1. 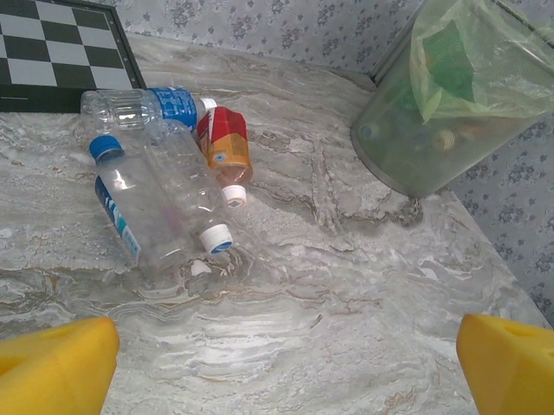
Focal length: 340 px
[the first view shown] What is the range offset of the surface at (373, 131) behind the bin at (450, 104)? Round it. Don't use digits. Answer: Thirteen centimetres.
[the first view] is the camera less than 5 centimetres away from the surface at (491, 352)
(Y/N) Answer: N.
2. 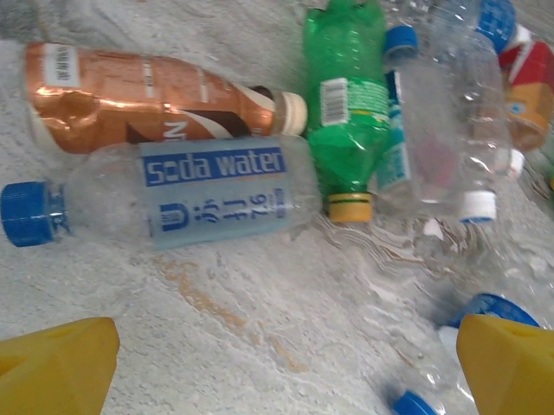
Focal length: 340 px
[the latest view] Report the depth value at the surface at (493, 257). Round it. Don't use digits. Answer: Thirty-one centimetres.
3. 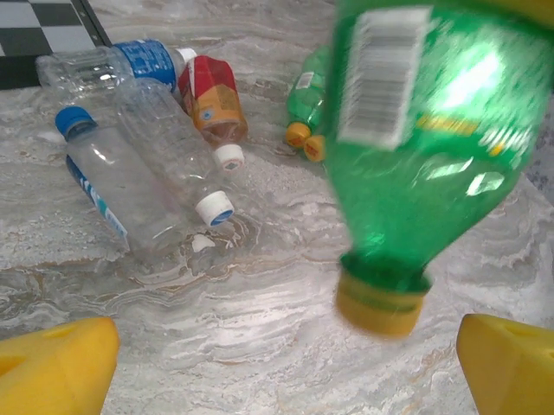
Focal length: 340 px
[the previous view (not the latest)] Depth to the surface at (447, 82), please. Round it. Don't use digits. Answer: Twenty-eight centimetres.
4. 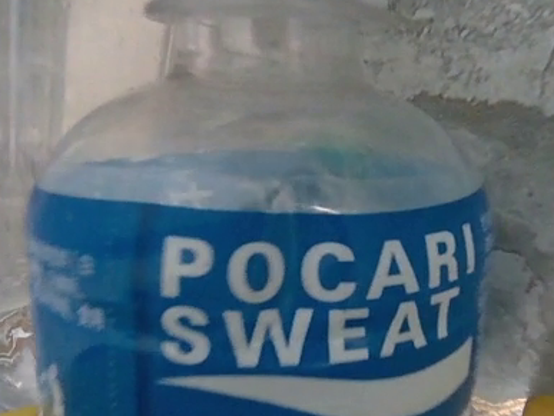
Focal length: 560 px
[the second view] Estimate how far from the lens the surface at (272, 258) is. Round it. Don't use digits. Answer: Twenty-four centimetres.
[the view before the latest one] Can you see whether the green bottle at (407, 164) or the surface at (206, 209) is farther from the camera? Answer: The surface at (206, 209).
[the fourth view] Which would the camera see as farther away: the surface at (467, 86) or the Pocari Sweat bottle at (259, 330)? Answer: The surface at (467, 86).
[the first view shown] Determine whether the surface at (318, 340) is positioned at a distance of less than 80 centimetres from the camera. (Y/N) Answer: Y.
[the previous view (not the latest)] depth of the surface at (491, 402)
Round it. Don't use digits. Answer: Eight centimetres.
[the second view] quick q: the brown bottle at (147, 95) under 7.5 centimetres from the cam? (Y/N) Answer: N.
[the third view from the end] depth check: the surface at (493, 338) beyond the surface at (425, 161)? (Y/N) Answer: N.
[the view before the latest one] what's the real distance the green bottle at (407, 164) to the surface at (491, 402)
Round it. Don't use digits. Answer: Six centimetres.
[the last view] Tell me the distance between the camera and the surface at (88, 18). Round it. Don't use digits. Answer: Fourteen centimetres.
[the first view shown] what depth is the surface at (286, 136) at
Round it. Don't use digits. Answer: Fifty-seven centimetres.
